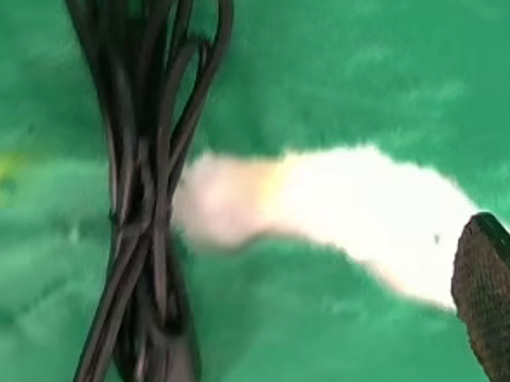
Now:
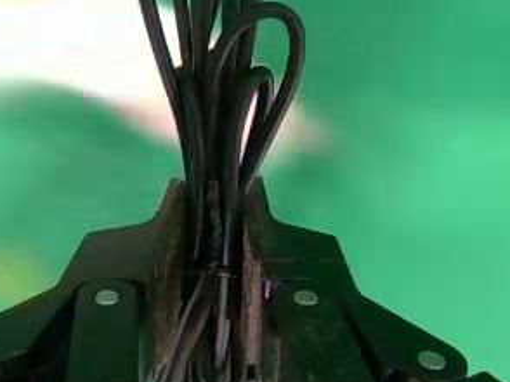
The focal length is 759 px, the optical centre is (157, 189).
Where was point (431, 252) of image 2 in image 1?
out of view
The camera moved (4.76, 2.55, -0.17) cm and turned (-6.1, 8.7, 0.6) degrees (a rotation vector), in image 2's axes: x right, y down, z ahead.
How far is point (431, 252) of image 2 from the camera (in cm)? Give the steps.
Same point in image 1: out of view, so can't triangulate
Depth ≈ 22.8 cm
